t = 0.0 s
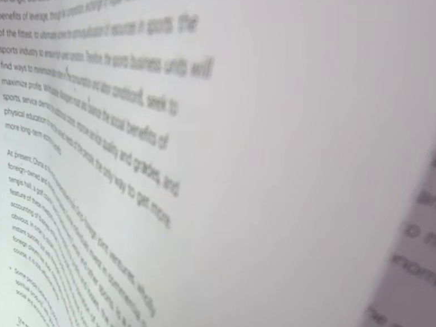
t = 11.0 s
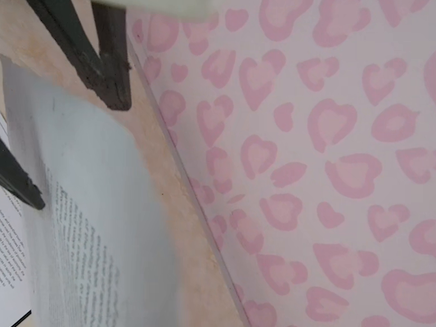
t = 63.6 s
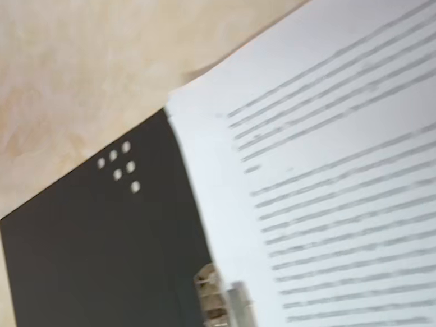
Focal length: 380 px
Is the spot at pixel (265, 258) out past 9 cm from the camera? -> yes
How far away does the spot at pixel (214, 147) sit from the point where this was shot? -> approximately 23.8 cm
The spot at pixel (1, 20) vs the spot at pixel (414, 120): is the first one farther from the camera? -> yes
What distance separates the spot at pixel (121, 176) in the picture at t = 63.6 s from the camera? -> approximately 27.9 cm
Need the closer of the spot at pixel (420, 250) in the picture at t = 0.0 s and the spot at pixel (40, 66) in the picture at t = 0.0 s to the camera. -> the spot at pixel (420, 250) in the picture at t = 0.0 s
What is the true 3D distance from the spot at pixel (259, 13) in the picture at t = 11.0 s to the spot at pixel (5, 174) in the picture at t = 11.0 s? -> approximately 53.8 cm
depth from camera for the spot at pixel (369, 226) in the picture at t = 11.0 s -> approximately 56.2 cm
